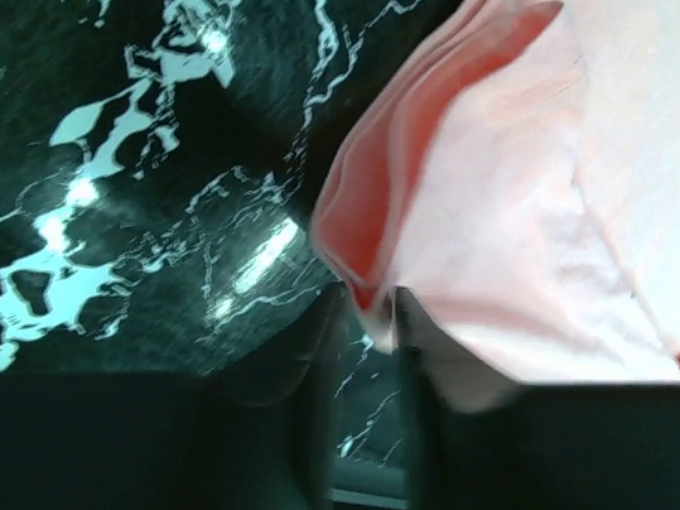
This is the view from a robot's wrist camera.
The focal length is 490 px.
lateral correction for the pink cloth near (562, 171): Right
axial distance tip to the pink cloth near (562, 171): 8.5 centimetres
